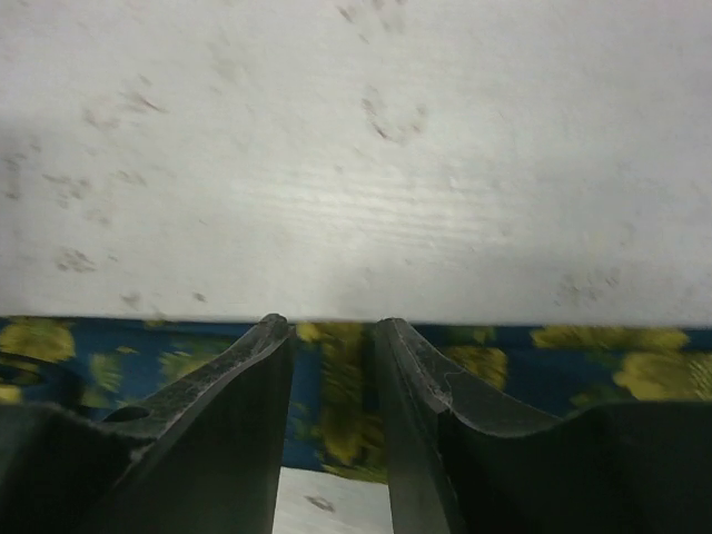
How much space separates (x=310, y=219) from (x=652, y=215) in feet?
0.376

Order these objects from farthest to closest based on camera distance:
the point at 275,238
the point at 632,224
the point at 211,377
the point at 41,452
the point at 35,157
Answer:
the point at 35,157
the point at 275,238
the point at 632,224
the point at 211,377
the point at 41,452

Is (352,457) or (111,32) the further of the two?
(111,32)

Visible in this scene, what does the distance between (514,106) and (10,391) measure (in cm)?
21.6

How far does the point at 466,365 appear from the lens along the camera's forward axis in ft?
0.539

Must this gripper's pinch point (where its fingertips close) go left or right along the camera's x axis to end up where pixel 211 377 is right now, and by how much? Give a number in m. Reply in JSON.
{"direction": "left", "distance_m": 0.020}

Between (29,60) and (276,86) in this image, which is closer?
(276,86)

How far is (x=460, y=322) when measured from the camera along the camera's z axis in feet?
0.554

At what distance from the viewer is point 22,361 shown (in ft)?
0.654

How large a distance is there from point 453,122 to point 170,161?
11.4 centimetres

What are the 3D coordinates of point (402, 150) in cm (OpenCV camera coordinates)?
(1.7, -4.2, 17.4)

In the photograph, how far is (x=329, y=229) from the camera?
181 mm

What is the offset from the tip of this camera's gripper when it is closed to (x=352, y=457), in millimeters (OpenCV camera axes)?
(6, 50, 23)

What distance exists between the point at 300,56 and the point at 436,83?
54mm

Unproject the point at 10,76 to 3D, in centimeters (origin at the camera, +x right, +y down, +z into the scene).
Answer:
(-16.1, -8.9, 21.8)

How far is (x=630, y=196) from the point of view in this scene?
156mm

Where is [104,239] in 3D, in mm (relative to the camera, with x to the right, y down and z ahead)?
(-109, -12, 205)

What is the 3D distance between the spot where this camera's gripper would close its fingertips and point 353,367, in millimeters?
30

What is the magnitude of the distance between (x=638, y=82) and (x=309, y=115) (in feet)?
0.365

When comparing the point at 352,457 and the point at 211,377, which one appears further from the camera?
the point at 352,457

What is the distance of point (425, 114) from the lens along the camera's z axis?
0.172 meters

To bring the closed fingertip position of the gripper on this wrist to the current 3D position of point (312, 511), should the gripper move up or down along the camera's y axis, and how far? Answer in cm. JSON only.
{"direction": "down", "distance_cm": 7.5}

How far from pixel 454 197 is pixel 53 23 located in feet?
0.643

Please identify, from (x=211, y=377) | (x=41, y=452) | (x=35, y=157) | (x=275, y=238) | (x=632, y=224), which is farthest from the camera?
(x=35, y=157)

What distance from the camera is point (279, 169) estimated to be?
0.609 feet

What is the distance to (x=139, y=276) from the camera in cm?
20.1

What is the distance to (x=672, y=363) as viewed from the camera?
0.148 meters
